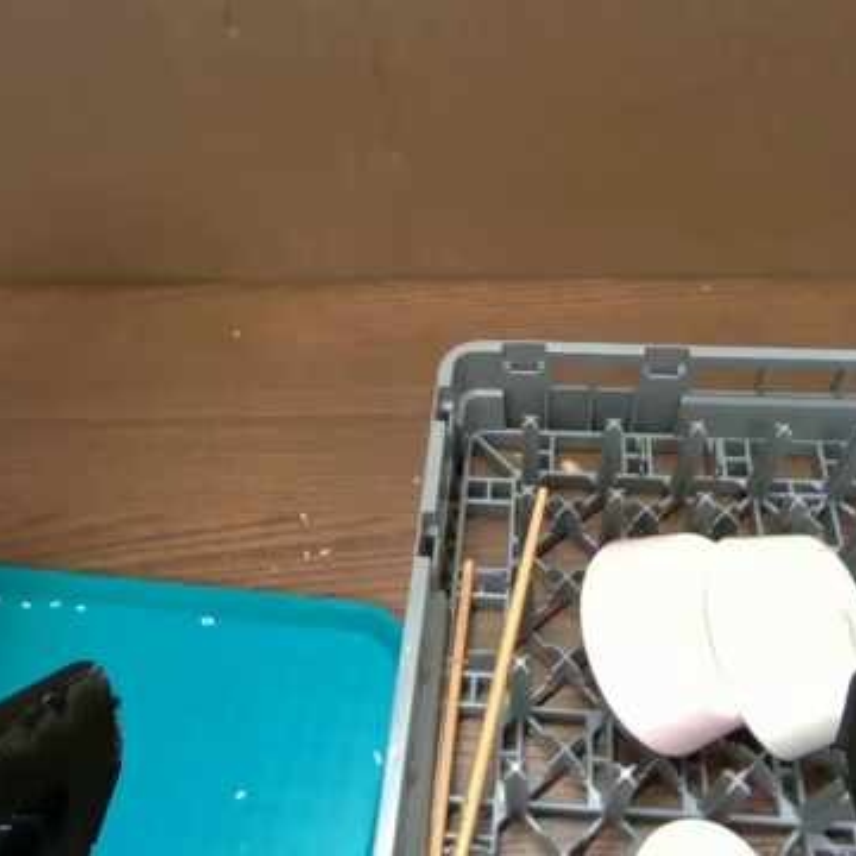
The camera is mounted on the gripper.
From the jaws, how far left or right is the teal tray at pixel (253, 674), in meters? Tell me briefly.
Approximately 0.148 m left.
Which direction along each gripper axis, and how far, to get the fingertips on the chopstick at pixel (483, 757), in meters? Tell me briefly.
I'd say 0.000 m right, 0.263 m down and 0.231 m forward.
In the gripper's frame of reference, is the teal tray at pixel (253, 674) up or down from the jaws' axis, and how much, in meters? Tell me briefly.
Go 0.280 m down.
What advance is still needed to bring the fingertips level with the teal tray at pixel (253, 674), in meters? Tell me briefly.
0.311 m or so.
